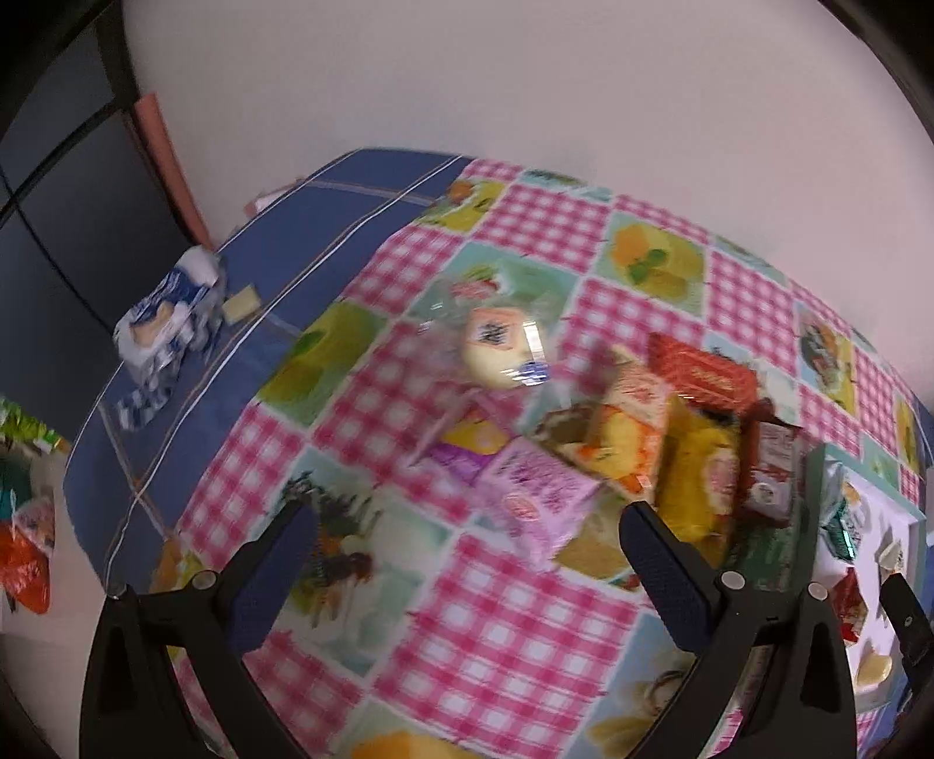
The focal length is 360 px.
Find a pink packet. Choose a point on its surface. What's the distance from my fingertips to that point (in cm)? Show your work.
Where the fingertips would meet: at (465, 494), depth: about 13.1 cm
Pink packet: at (540, 499), depth: about 18.0 cm
Ahead = object depth - fingertip depth = 18.0 - 13.1 = 4.9 cm
Right of the fingertips: about 3.9 cm
Down from the fingertips: about 1.7 cm
Total distance = sqrt(ahead^2 + right^2 + down^2) = sqrt(4.9^2 + 3.9^2 + 1.7^2) = 6.5 cm
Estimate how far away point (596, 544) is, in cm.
19.8
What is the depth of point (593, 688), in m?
0.15
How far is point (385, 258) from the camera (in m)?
0.33
